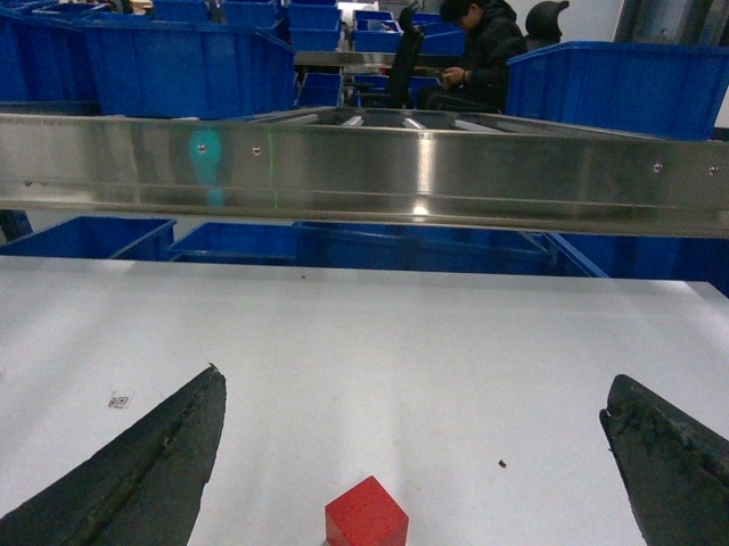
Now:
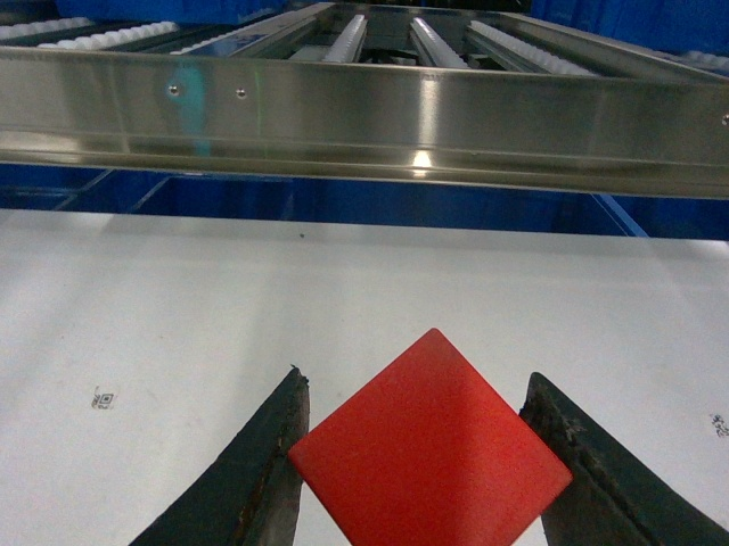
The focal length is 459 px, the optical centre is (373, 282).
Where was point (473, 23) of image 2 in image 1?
[457, 121]
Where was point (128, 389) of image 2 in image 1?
[141, 393]
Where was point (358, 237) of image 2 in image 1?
[353, 278]
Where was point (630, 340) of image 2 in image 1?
[600, 357]
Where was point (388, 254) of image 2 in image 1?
[380, 291]
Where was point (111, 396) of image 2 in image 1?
[126, 398]
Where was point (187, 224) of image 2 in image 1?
[201, 268]
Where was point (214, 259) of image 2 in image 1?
[224, 295]
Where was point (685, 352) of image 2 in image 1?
[650, 366]
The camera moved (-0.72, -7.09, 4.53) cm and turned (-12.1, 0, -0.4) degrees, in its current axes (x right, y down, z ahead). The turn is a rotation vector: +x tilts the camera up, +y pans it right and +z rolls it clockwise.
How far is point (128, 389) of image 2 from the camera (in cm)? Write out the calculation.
Match in image 1: (141, 393)
Lens distortion: small
Corrected for the turn = (141, 393) rotated by (12.1, 0, 0.4) degrees = (147, 292)
Shift in y = 292 − 389 = -97 px
Pixels from centre = 292 − 282 = 10 px
Depth = (focal length × move down − pixels from centre × move ahead) / shift = (459 × (-7.09) − 10 × 4.53) / (-97) = (-3254.31 − 45.3) / (-97) = -3299.61 / (-97) = 34.0 cm
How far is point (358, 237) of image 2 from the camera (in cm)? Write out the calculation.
Match in image 1: (353, 278)
Lens distortion: small
Corrected for the turn = (353, 278) rotated by (12.1, 0, 0.4) degrees = (353, 179)
Shift in y = 179 − 237 = -58 px
Pixels from centre = 179 − 282 = -103 px
Depth = (focal length × move down − pixels from centre × move ahead) / shift = (459 × (-7.09) − (-103) × 4.53) / (-58) = (-3254.31 − (-466.59)) / (-58) = -2787.72 / (-58) = 48.1 cm
